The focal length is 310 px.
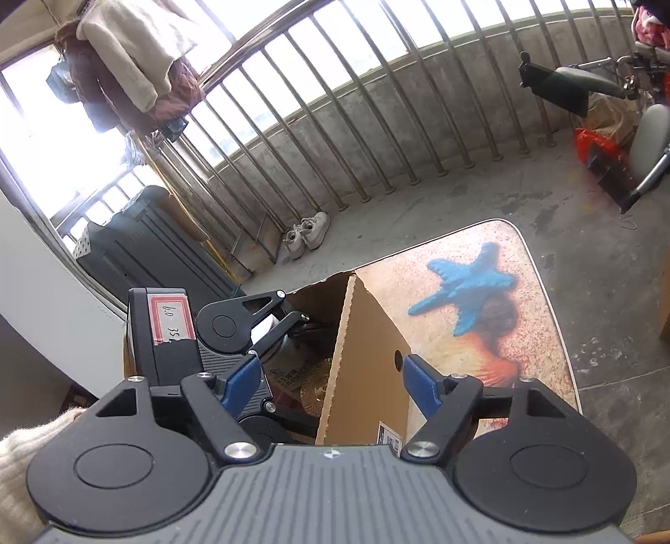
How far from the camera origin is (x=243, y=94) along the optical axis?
51.25 inches

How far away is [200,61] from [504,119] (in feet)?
4.96

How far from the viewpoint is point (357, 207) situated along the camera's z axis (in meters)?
1.55

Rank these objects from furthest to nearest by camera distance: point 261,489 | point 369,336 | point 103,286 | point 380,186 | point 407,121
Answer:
point 380,186, point 407,121, point 103,286, point 369,336, point 261,489

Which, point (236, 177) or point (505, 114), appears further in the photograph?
point (236, 177)

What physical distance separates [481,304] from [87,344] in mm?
1060

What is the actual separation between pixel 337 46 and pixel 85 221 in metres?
1.51

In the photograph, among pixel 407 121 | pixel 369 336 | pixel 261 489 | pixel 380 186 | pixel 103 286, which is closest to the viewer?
pixel 261 489

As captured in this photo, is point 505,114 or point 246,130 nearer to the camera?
point 505,114

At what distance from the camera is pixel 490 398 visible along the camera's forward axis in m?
0.08

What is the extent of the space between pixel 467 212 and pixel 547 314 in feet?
3.14

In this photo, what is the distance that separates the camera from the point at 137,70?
2.468ft

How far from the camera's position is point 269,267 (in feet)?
5.50

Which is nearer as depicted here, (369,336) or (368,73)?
(369,336)

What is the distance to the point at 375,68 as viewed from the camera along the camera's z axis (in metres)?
1.06

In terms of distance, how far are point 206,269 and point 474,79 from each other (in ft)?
4.59

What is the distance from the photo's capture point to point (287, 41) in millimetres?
1044

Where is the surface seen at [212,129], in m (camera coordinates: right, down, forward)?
(-0.678, -0.858, 1.510)

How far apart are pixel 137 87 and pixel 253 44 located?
564 mm

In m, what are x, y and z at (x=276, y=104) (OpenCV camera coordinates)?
(-0.275, -0.856, 1.312)

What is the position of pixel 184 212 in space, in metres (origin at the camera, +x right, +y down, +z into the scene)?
(-0.643, -0.304, 1.219)

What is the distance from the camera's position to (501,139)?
113.6 centimetres

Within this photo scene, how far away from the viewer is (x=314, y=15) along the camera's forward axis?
0.92m
